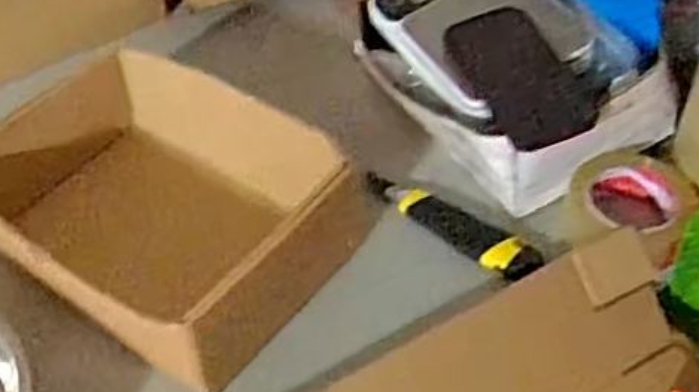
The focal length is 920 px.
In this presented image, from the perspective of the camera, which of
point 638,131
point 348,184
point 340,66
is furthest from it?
point 340,66

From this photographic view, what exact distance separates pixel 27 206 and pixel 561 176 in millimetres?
502

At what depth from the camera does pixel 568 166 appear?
2.783ft

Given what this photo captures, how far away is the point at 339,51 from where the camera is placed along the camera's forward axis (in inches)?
44.30

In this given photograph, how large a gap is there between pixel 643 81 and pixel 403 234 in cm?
26.3

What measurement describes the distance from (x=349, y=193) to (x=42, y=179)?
1.025 ft

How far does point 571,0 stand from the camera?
0.897m

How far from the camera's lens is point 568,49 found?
892 millimetres

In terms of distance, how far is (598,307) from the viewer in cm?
79.4

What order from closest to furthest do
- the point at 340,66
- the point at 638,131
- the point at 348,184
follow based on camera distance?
the point at 348,184
the point at 638,131
the point at 340,66

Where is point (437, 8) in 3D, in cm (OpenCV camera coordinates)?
(8.9, -19.1, 93.2)

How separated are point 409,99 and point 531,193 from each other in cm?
15.3

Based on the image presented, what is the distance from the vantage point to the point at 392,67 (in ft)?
2.968

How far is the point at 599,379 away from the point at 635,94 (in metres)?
0.260

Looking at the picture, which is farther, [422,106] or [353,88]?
[353,88]

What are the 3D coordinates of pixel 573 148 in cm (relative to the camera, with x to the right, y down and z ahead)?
(20.4, -4.4, 84.1)

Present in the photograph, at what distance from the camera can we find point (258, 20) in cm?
110.0

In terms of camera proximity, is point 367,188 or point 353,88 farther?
point 353,88

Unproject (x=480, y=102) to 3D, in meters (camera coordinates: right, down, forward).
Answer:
(0.120, -0.086, 0.840)

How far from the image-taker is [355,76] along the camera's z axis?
1.125 meters

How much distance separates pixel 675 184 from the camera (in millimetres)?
850

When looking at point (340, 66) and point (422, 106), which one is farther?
point (340, 66)

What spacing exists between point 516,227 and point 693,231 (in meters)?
0.167
